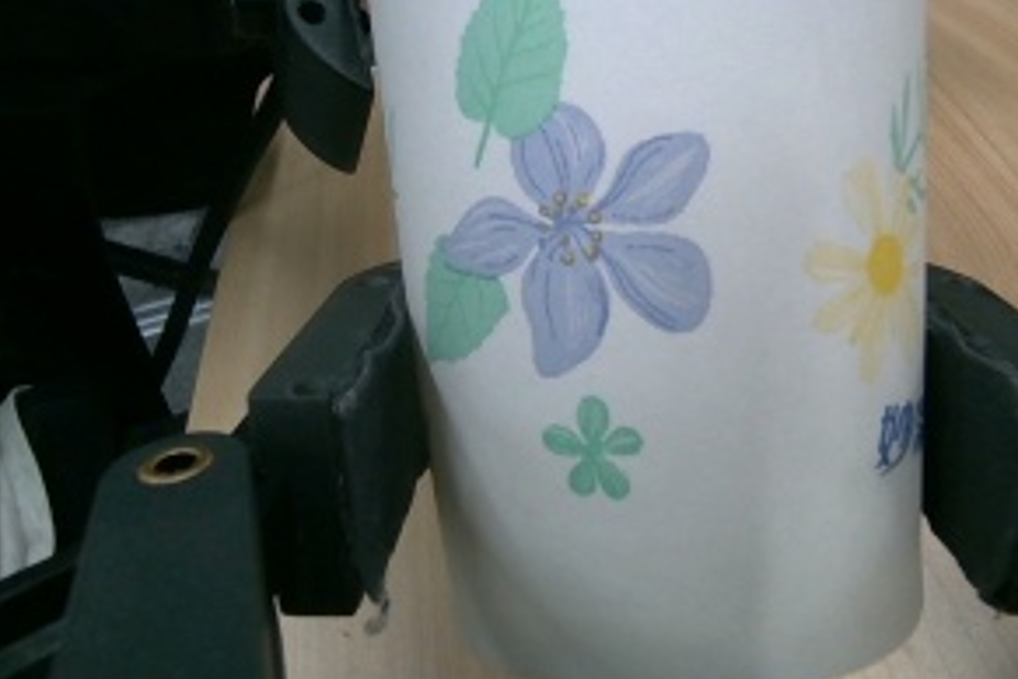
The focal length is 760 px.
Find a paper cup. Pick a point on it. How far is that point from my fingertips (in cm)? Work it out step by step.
Where the fingertips would meet: pixel (649, 316), depth ~ 11.2 cm
Paper cup: pixel (648, 12), depth ~ 5.8 cm
Forward = object depth - fingertip depth = 5.8 - 11.2 = -5.4 cm
Right of the fingertips ~ -0.4 cm
Down from the fingertips ~ -2.6 cm
Distance = sqrt(forward**2 + right**2 + down**2) = sqrt((-5.4)**2 + (-0.4)**2 + (-2.6)**2) = 6.0 cm
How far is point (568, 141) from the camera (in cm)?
6.1
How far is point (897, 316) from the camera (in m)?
0.069
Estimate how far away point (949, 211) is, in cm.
29.5
